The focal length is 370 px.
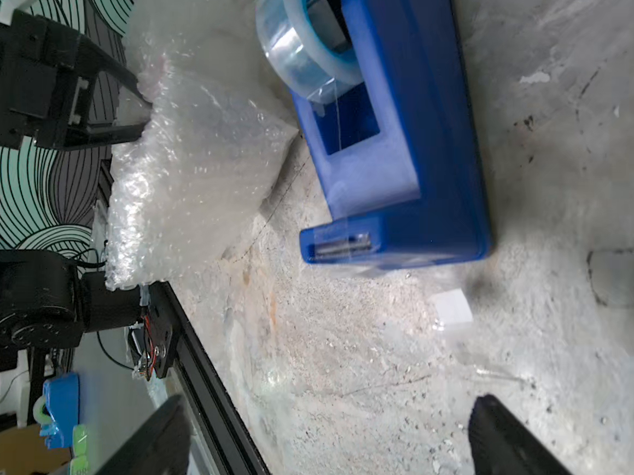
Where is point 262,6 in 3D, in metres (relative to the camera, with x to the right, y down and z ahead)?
(-0.020, -0.081, 0.132)

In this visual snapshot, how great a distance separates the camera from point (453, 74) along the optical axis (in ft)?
0.500

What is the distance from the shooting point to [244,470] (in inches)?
11.68

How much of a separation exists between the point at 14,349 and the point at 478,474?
0.436 metres

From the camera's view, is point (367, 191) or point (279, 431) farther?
point (279, 431)

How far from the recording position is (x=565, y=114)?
0.137 metres

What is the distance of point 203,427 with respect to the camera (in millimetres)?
350

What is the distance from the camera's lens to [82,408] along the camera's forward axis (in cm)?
71.6

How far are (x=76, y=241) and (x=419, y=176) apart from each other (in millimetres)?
740

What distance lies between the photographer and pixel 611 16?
0.126 meters

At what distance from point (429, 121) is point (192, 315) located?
0.304m

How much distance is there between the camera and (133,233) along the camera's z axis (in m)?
0.204

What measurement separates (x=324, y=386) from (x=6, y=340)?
1.039 feet

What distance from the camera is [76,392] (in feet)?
2.476

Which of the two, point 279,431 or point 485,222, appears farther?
point 279,431

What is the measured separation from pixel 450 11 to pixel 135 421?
0.531 m

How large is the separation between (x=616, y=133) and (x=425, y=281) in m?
0.093

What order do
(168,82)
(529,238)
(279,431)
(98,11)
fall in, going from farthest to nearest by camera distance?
(98,11), (279,431), (168,82), (529,238)

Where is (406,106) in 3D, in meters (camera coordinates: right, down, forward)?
(0.032, -0.044, 0.128)

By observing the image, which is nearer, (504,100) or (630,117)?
(630,117)

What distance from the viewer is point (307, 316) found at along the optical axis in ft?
0.798

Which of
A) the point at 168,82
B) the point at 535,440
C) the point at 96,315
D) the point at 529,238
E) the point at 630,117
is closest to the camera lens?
the point at 535,440

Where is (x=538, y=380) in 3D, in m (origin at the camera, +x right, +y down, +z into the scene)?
(0.086, 0.051, 0.146)
